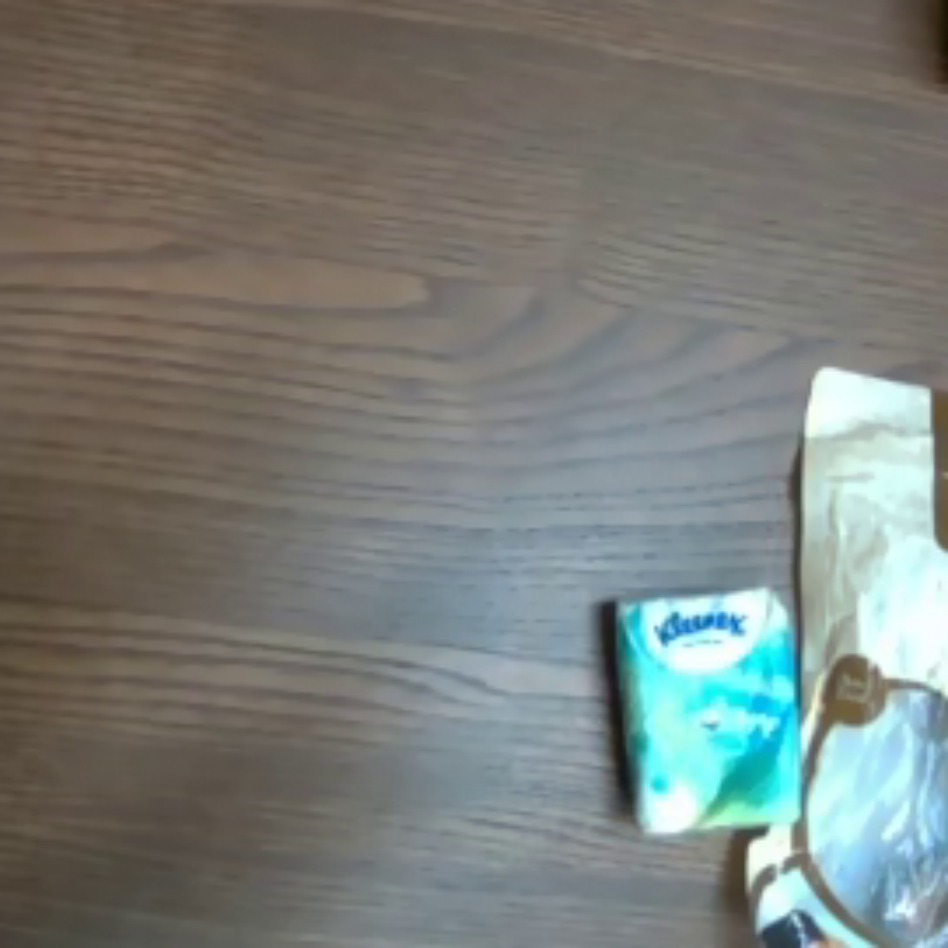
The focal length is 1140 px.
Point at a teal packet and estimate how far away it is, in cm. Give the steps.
Pixel: (708, 645)
Opposite edges: (703, 597), (720, 827)
Apparent span = √((720 − 703)² + (827 − 597)²) = 231 px
Physical span ≈ 7.3 cm
Distance = focal length × physical span ÷ apparent span = 1140 × 7.3 ÷ 231 = 36.0 cm
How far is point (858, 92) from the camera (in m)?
0.406
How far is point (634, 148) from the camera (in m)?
0.393
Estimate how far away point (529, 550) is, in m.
0.385
